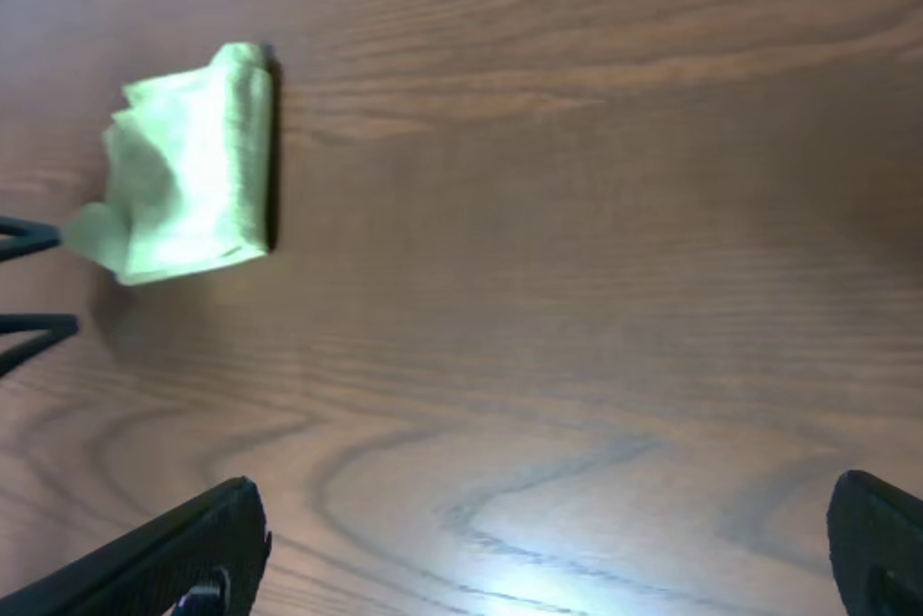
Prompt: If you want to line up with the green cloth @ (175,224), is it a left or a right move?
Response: Left

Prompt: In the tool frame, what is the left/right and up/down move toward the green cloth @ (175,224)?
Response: Left 24.6 centimetres; down 3.9 centimetres

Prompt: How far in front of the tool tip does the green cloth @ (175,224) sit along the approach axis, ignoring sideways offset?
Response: 30.6 centimetres

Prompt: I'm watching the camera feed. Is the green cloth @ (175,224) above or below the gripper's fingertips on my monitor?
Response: Above

